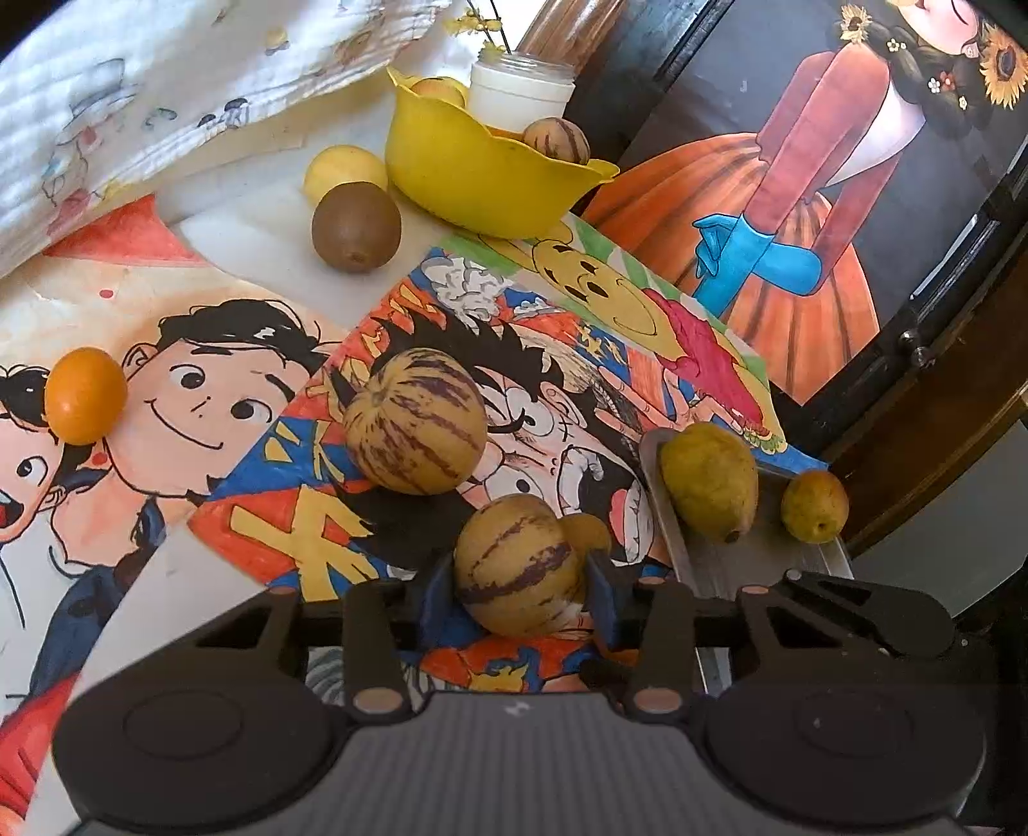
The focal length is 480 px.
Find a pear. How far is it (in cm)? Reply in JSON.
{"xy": [710, 480], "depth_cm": 23.3}
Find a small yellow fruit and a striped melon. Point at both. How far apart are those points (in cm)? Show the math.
Small yellow fruit: at (815, 507), depth ~ 27.7 cm
Striped melon: at (519, 566), depth ~ 13.7 cm
Difference across the image ~ 20.1 cm
Depth difference = 27.7 - 13.7 = 14.0 cm
Straight-line distance = sqrt(difference across the image**2 + depth difference**2) = sqrt(20.1**2 + 14.0**2) = 24.5 cm
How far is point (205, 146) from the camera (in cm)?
18.0
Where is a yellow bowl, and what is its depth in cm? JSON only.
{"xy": [476, 173], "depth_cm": 30.5}
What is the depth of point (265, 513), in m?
0.144
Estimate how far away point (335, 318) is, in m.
0.228
